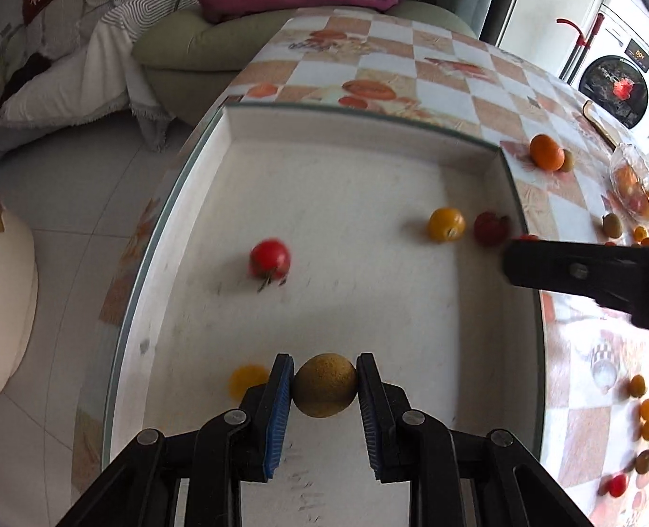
Which has the larger distance to the camera, the spot at (211, 332) or the spot at (180, 72)?
spot at (180, 72)
Which has the larger distance to the camera, the spot at (198, 216) or the spot at (527, 488)?
spot at (198, 216)
Which has the larger distance to the camera, the spot at (512, 75) or the spot at (532, 444)?
spot at (512, 75)
From the camera's point of view, is the spot at (312, 197) more than 10 cm away? (yes/no)
Yes
How far does the spot at (180, 72) sit from the spot at (198, 216) (cm)? Number only.
79.4
Tell me the distance between the spot at (211, 332) and the spot at (312, 197). Measure in cm. Number only.
10.4
If I drew a straight line from the spot at (527, 488) to the spot at (532, 444), how long would it be (cm)? Number only.
8.2
